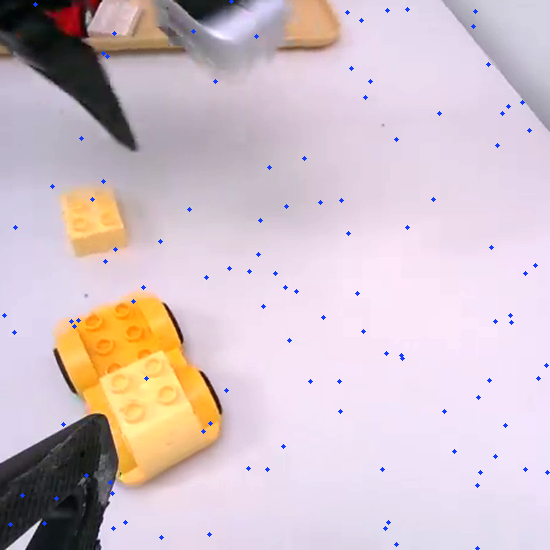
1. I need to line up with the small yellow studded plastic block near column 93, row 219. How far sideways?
left: 16.0 cm
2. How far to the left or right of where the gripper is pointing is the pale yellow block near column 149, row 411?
left: 9.2 cm
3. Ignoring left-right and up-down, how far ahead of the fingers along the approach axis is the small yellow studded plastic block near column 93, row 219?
around 21.0 cm
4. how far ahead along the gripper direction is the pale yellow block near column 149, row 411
around 9.8 cm
